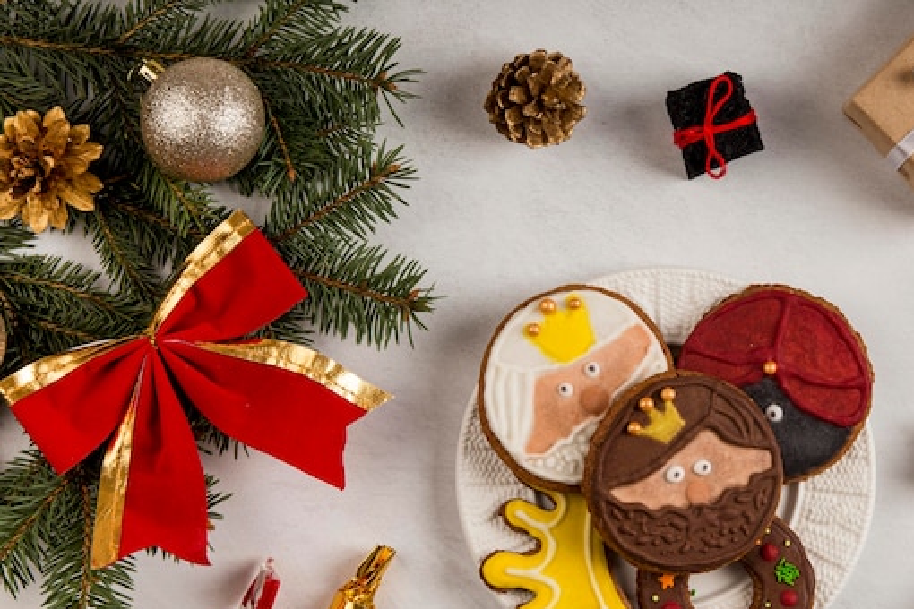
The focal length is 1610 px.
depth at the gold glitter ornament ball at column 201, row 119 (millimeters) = 670
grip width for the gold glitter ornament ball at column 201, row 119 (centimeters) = 5.3
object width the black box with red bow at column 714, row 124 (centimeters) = 4.0
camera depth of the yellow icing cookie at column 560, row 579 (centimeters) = 74.5
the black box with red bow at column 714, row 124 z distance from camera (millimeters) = 753
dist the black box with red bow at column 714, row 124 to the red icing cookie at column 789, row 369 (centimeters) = 12.2
